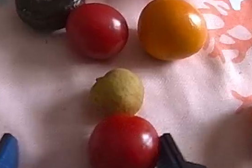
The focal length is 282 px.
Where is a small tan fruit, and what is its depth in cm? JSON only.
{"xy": [116, 91], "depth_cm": 12.2}
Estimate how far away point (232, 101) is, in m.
0.148
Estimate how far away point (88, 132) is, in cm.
13.2
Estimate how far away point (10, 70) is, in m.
0.147
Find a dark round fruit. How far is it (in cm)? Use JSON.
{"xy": [49, 3], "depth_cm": 15.1}
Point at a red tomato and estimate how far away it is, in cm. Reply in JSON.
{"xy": [123, 157], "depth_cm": 10.4}
